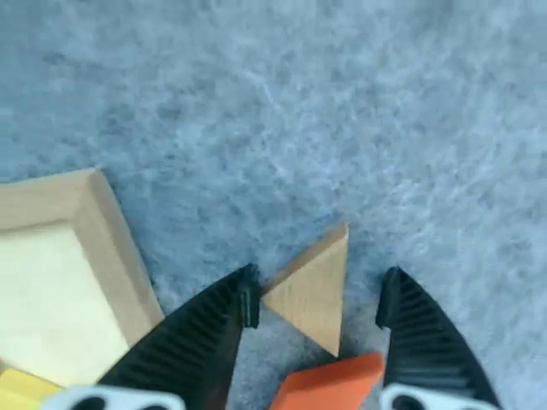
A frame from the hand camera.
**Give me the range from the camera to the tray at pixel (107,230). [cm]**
10.2

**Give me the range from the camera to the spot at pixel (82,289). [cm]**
11.6

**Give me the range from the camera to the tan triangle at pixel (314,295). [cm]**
10.6

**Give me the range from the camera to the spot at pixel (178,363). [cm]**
8.4

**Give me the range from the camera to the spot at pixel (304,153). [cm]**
9.9

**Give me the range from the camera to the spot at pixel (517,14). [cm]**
8.6

